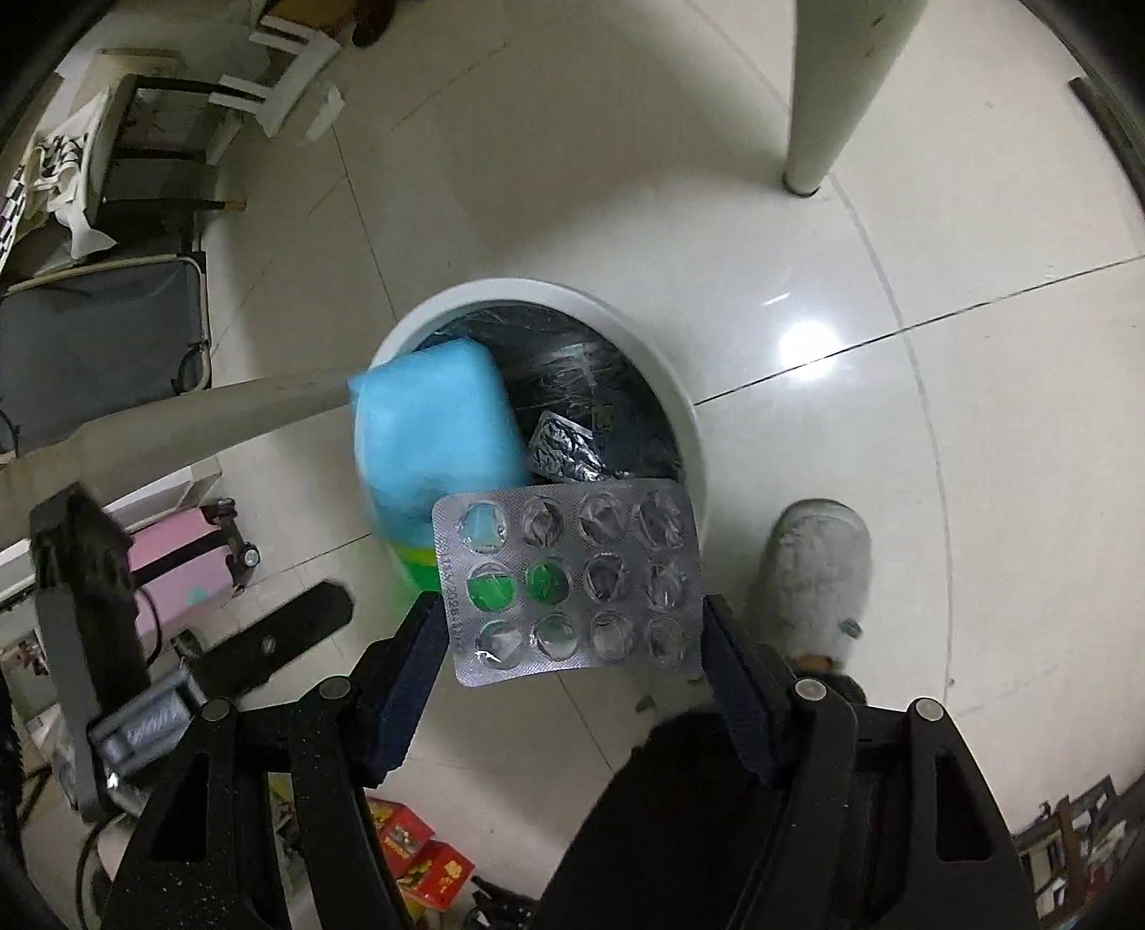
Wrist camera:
Prompt: farther from camera: the emptied blister pack at (554, 576) or the round white trash bin at (443, 308)?
Response: the round white trash bin

Prompt: How wide is the emptied blister pack at (554, 576), for grasping purposes?
Response: 7.3 centimetres

Prompt: Taking depth into account, what's the distance between the emptied blister pack at (554, 576) and the round white trash bin at (443, 308)?
Response: 18.6 centimetres

